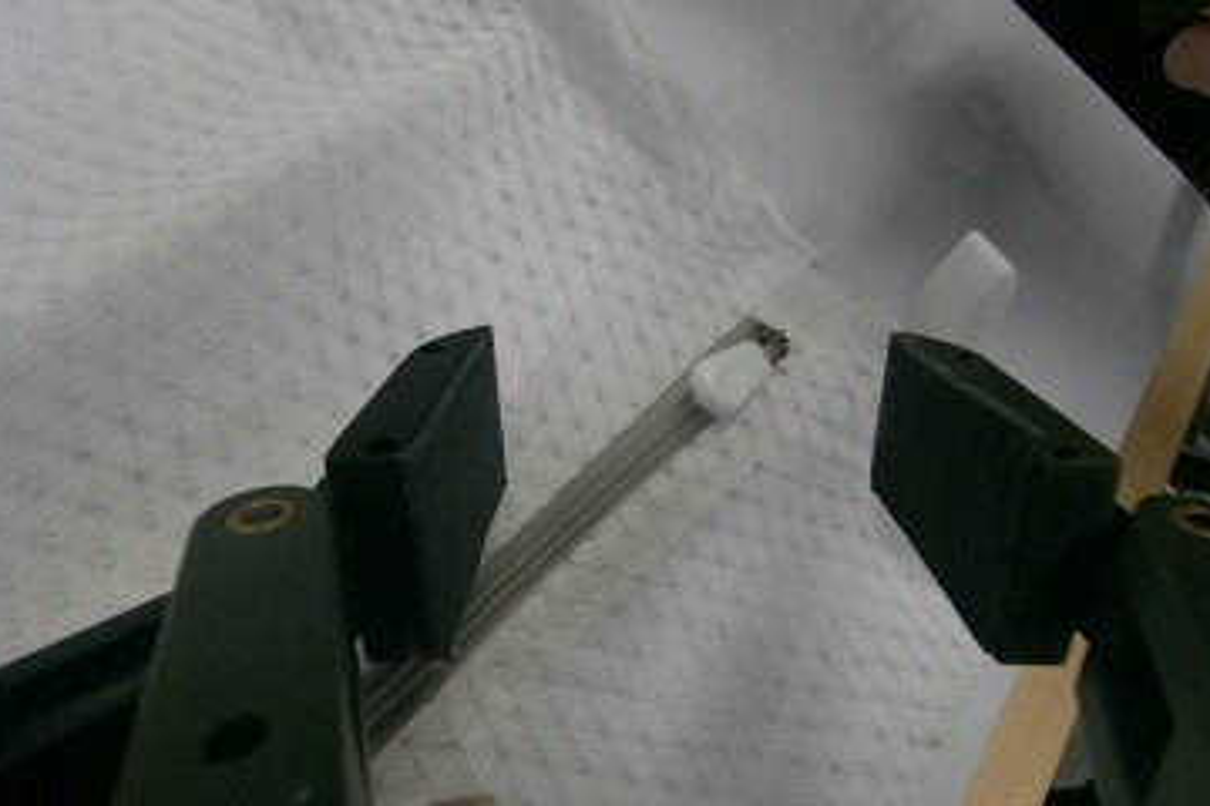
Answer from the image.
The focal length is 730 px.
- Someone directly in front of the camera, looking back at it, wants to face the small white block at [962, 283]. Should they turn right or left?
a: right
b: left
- b
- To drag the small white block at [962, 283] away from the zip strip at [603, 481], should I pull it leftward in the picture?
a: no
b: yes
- a
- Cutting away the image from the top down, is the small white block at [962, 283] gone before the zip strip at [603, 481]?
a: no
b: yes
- b
